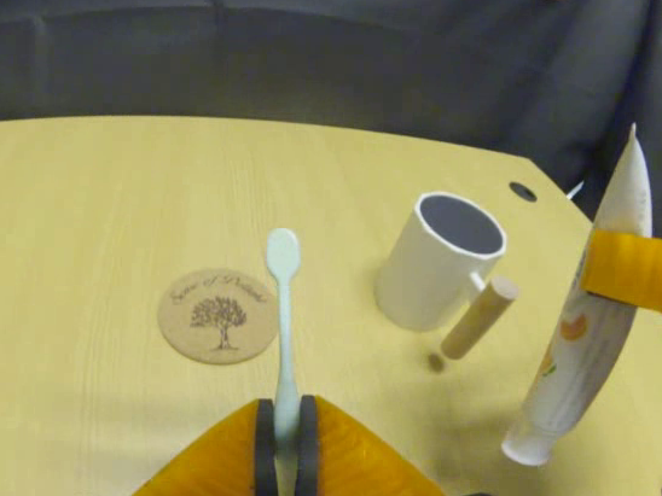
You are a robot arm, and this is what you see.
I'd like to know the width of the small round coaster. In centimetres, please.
9.6 cm
